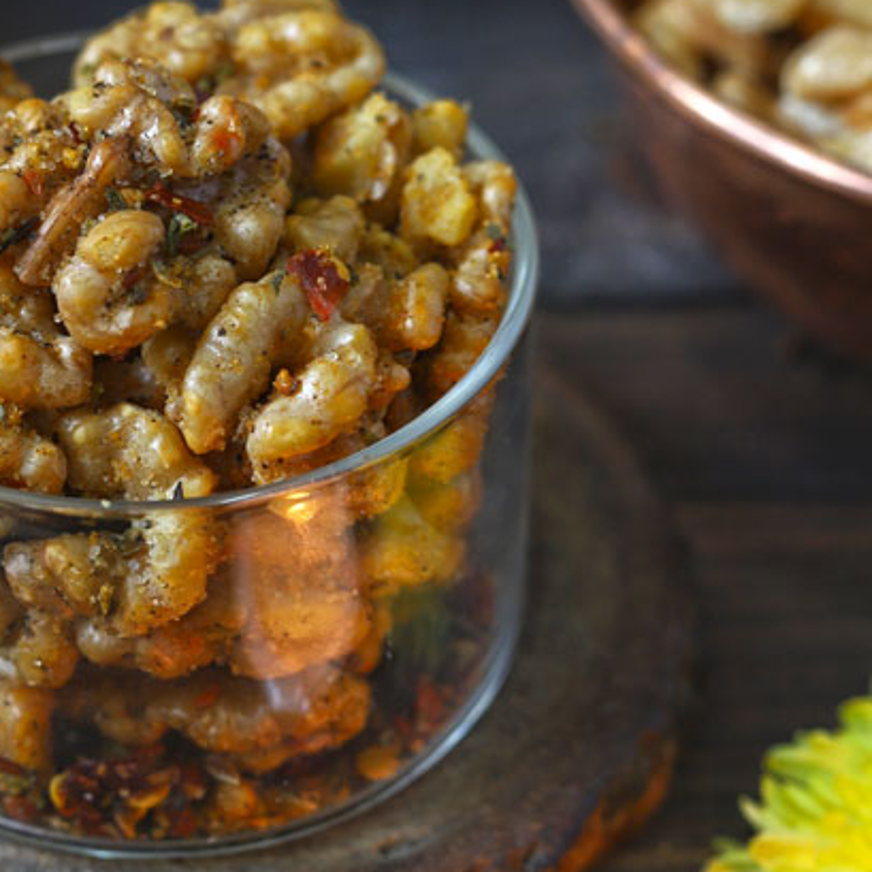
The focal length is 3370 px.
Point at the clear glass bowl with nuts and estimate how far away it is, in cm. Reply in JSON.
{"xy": [152, 410], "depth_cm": 32.7}
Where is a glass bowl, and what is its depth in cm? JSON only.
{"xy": [244, 580], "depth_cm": 32.3}
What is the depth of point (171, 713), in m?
0.331
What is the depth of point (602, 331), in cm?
41.8
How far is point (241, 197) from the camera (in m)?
0.330
